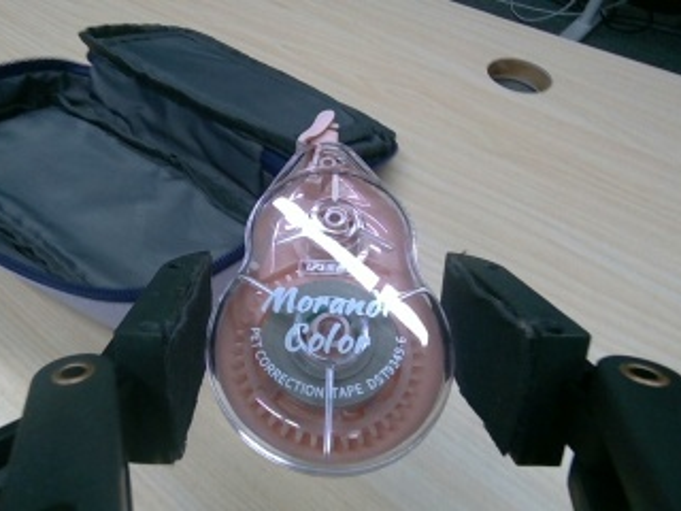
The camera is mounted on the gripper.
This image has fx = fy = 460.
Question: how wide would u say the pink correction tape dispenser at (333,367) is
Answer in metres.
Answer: I'd put it at 0.042 m.

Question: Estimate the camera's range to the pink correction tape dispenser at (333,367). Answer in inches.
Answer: Looks like 3.1 in.

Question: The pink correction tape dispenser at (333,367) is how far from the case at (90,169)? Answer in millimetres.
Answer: My estimate is 248 mm.

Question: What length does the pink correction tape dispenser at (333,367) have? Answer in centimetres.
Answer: It measures roughly 5.9 cm.

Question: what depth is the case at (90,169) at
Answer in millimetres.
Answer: 280 mm from the camera.

